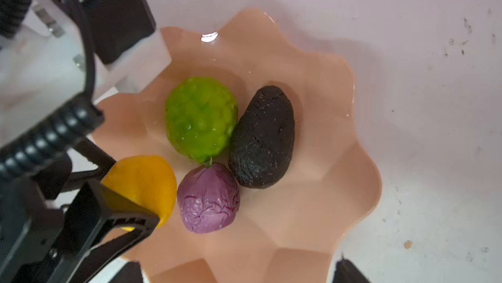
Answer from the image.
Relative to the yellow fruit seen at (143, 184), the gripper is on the right.
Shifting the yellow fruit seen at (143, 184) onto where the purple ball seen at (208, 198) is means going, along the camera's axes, 4.1 centimeters to the right, 1.9 centimeters down and 4.0 centimeters forward.
